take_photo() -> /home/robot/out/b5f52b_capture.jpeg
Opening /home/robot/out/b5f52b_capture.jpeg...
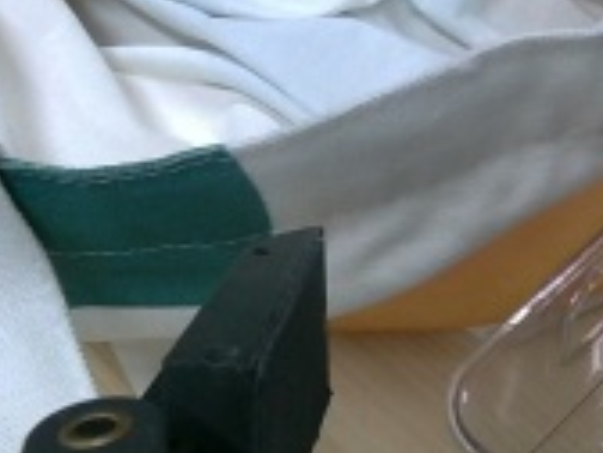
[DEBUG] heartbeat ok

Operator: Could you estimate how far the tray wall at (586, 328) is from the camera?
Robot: 0.206 m.
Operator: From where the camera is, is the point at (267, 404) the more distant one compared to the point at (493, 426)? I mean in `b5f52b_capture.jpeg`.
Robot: Nope.
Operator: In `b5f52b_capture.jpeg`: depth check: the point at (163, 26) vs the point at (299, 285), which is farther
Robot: The point at (163, 26).
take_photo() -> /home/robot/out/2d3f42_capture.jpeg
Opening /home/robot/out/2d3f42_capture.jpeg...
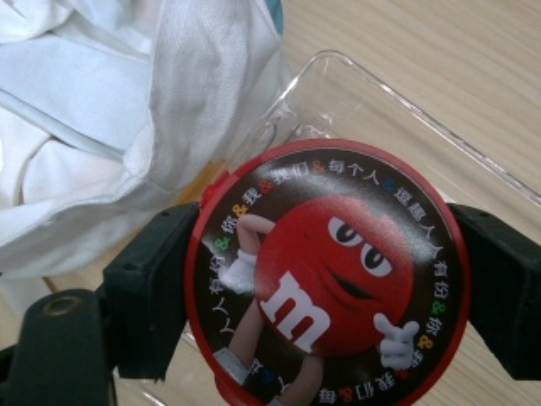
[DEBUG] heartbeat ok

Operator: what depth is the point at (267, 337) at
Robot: 0.074 m.
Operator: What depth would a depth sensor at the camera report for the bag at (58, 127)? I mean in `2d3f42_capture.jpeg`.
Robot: 0.218 m.
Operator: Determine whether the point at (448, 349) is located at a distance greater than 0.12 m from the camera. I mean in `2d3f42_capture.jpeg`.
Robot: Nope.
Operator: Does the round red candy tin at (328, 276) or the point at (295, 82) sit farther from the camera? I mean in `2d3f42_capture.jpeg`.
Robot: The point at (295, 82).
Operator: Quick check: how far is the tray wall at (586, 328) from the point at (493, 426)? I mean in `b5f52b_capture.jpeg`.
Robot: 0.038 m.
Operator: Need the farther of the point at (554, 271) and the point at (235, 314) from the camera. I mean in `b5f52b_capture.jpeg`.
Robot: The point at (554, 271).
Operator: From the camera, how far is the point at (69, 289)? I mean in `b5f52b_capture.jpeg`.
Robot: 0.172 m.
